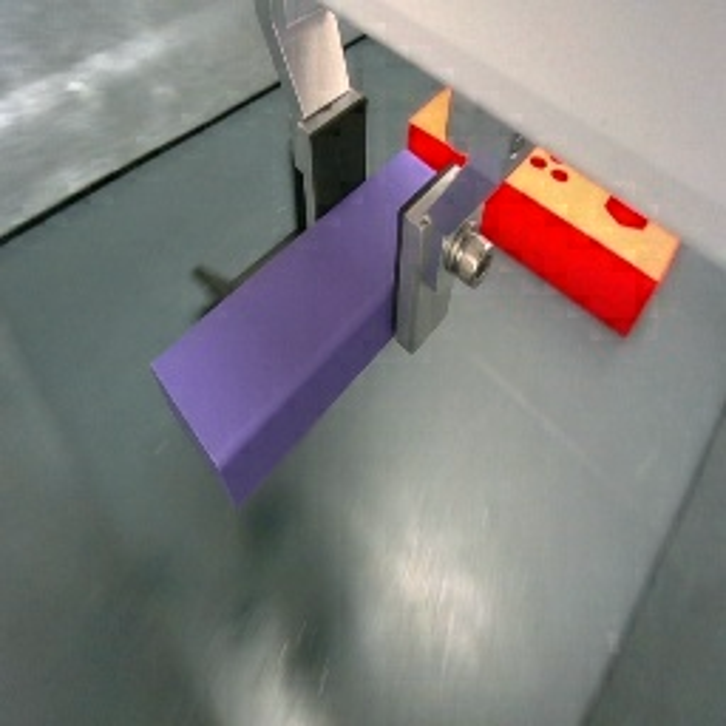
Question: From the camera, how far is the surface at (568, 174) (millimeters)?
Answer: About 372 mm from the camera.

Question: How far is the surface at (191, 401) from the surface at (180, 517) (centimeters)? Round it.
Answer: Straight line: 18 cm.

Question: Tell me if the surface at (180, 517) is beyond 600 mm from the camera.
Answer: no

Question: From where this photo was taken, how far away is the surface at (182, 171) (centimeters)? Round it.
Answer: Close to 44 cm.

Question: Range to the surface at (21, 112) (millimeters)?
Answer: Looks like 392 mm.

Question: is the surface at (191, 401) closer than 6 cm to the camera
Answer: no

